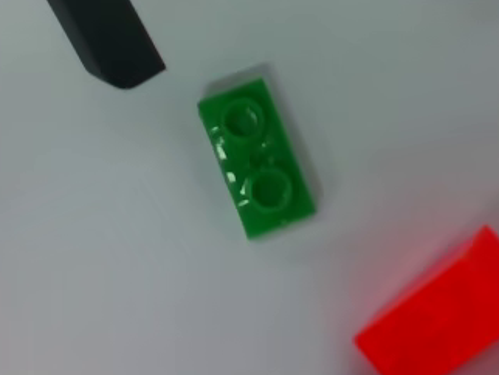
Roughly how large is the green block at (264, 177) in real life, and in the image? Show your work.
Physical size ≈ 3.1 cm
Endpoints: (230, 90), (283, 226)
Size in pixels = √((283 − 230)² + (226 − 90)²) = 146 px
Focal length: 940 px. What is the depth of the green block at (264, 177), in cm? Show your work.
Depth = focal length × physical size / size in pixels = 940 × 3.1 / 146 = 20.0 cm
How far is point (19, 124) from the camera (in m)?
0.214
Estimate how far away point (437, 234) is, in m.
0.202
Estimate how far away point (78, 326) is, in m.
0.203
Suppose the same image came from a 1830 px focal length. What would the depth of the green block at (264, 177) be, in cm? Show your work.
Depth = focal length × physical size / size in pixels = 1830 × 3.1 / 146 = 38.9 cm
